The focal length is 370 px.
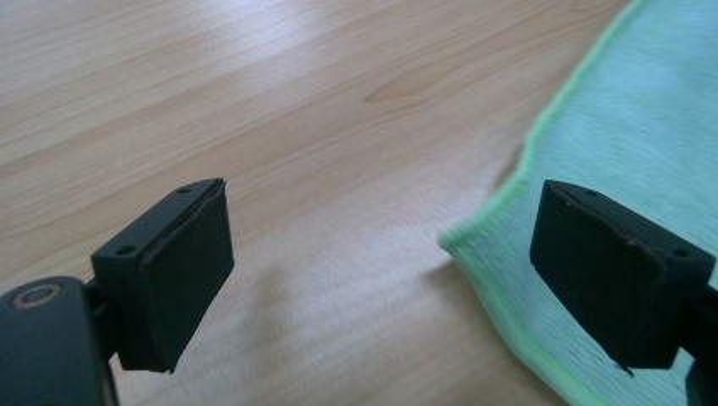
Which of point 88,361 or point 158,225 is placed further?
point 158,225

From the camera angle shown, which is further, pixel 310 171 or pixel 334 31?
pixel 334 31

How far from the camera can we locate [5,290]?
124 mm

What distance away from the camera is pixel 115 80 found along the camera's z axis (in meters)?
0.167

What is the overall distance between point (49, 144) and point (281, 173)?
0.099 meters

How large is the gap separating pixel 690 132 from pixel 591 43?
0.198ft

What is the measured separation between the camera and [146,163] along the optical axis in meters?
0.147

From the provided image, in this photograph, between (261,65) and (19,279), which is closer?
(19,279)

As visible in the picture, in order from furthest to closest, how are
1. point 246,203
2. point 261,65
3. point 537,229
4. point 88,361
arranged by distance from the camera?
point 261,65
point 246,203
point 537,229
point 88,361

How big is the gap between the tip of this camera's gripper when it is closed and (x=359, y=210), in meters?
0.032

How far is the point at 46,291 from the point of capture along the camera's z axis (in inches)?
2.46

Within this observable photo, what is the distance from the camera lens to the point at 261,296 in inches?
4.87

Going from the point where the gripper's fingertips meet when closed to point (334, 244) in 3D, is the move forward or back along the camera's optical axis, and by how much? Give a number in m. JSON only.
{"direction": "forward", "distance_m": 0.024}

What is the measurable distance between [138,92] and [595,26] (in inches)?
8.79

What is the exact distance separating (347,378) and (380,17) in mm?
166

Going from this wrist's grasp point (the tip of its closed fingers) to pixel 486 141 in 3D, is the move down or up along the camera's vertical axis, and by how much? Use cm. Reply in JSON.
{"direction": "up", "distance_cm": 2.1}

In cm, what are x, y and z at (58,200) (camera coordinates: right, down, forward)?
(-11.5, -0.1, 13.9)

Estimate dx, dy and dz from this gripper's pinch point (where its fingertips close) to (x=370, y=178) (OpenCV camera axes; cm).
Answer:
(0.0, -0.5, 3.7)

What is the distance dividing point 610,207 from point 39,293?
113mm

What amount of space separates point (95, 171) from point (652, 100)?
9.41 inches

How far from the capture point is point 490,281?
0.125m

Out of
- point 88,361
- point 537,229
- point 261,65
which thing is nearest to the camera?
point 88,361

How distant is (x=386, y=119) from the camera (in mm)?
157

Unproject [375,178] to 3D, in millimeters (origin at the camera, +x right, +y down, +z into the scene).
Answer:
(6, -10, 144)

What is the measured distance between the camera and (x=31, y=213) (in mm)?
137

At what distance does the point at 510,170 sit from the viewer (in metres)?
0.146

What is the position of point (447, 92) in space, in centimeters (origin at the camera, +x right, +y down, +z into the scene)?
(4.0, -5.0, 16.4)
